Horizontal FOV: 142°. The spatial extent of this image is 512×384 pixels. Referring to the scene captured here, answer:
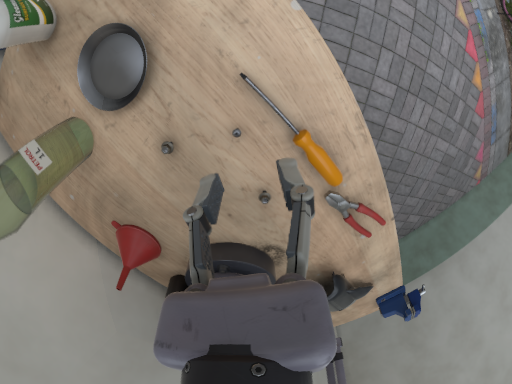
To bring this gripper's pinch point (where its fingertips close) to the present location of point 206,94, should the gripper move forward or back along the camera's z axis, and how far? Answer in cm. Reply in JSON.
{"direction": "forward", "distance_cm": 10.7}

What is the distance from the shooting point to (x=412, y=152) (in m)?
1.219

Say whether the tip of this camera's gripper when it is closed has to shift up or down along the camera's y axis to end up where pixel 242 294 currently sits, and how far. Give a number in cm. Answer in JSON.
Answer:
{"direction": "down", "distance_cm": 3.3}

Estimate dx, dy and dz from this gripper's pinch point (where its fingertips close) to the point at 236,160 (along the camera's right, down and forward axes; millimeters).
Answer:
(-24, -43, 164)

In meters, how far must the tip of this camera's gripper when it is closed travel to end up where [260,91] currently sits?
0.149

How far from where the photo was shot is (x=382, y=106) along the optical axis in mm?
1041

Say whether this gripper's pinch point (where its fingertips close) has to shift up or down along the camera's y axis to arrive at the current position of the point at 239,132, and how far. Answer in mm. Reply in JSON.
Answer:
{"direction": "up", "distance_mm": 72}

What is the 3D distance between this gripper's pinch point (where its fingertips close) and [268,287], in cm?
8.0

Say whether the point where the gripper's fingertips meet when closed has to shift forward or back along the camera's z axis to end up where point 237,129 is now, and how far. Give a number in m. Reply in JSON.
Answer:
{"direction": "forward", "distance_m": 0.121}

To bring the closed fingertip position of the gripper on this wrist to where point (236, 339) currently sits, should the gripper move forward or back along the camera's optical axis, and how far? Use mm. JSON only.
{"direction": "back", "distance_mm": 86}

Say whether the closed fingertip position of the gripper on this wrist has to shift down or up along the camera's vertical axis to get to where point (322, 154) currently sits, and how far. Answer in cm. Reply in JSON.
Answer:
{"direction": "up", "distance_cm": 4.8}

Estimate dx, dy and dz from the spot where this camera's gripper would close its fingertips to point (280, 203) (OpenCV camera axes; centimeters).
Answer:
(4.5, 2.2, 21.2)

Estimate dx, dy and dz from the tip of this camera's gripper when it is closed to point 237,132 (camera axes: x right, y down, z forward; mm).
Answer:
(-19, -72, 122)

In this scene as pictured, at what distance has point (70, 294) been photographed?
28.3cm

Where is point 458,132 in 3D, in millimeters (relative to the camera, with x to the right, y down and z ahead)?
(1697, -499, 1079)

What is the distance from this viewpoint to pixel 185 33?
187mm

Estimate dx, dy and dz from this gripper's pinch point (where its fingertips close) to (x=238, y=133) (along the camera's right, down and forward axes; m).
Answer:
(-0.017, -0.071, 0.122)
